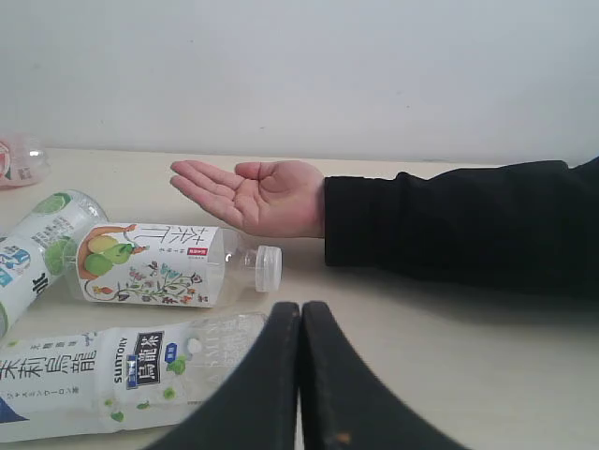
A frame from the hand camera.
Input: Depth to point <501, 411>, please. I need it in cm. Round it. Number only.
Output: 32
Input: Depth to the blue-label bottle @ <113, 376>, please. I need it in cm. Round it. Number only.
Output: 28
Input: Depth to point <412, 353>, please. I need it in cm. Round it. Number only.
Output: 37
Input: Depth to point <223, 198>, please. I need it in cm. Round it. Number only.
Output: 41
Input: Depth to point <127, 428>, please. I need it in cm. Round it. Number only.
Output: 28
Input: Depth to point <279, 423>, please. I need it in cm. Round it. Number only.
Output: 7
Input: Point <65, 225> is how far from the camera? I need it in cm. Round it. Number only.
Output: 40
